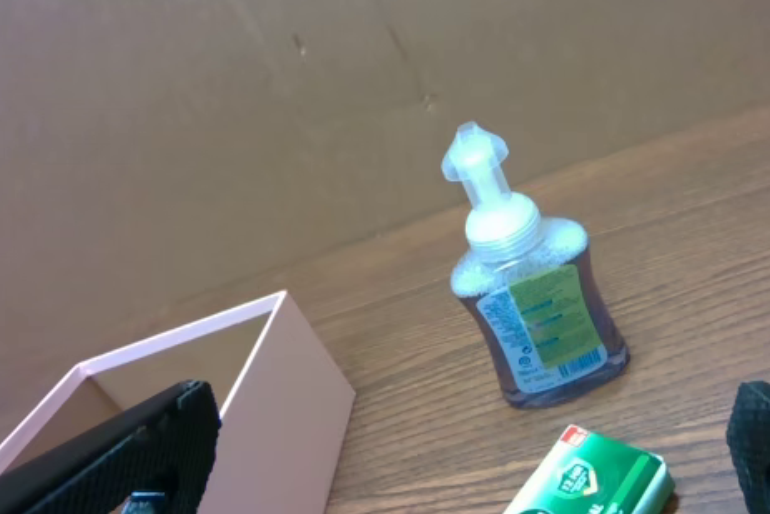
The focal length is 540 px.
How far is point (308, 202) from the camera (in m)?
0.66
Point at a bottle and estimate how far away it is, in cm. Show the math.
Pixel: (524, 285)
Endpoints: (457, 133), (583, 392)
Span in the image = √((583 − 457)² + (392 − 133)²) = 288 px
Actual span ≈ 17.1 cm
Depth = focal length × actual span / span in the image = 540 × 17.1 / 288 = 32.1 cm
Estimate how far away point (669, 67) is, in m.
0.55
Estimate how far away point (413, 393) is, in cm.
38.9
